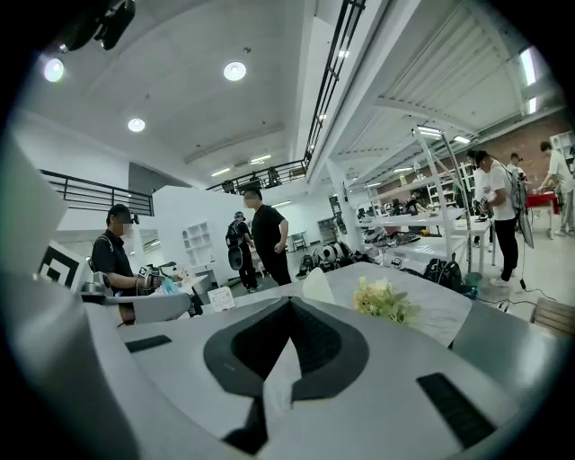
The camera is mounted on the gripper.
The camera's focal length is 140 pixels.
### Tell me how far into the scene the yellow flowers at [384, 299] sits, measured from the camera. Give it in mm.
Around 297 millimeters

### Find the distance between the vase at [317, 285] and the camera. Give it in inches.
Around 11.5 inches

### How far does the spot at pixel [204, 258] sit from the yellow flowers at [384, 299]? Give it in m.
Around 4.246 meters

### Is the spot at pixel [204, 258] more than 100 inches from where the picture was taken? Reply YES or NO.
YES

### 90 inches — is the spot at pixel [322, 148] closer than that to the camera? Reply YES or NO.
NO

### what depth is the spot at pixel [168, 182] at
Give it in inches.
Around 194.7 inches

